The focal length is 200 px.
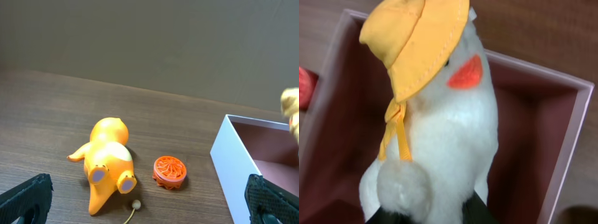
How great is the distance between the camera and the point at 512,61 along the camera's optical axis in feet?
0.503

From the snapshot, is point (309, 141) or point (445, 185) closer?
point (445, 185)

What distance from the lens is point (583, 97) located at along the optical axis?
0.490 feet

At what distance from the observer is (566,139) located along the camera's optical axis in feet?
0.499

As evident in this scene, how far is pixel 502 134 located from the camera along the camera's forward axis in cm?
23.5

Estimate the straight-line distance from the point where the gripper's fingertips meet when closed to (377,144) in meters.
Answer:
0.165

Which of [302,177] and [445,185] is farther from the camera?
[302,177]

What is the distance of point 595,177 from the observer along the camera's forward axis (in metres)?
0.233

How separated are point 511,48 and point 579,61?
0.261ft

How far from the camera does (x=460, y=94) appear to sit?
87 millimetres

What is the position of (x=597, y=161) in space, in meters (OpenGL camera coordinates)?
(0.167, -0.055, -0.234)

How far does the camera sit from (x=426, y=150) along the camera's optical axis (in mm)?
77

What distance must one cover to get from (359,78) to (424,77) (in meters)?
0.147

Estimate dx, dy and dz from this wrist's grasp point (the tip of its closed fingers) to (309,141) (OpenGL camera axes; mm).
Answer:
(-104, 11, -58)

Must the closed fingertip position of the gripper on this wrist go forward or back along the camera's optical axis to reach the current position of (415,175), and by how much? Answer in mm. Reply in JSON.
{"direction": "back", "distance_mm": 27}

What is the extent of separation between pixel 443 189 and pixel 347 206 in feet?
0.711

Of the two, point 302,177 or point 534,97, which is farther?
point 534,97

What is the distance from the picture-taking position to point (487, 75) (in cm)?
9.5

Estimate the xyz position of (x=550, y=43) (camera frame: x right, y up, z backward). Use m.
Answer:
(0.119, 0.081, -0.243)

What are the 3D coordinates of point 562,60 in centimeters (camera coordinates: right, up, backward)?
(13.3, 6.1, -24.1)

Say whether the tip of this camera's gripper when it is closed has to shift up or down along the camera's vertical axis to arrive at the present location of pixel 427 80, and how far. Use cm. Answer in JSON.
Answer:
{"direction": "up", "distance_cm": 4.7}

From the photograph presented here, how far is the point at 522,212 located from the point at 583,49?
0.195 m

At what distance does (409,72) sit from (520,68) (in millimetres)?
104

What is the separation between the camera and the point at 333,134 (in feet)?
0.605

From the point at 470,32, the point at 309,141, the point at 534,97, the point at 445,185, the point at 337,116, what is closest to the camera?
the point at 445,185

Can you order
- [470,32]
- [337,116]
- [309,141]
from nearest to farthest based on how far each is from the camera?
[470,32] < [309,141] < [337,116]

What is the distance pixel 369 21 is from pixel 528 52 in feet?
0.689
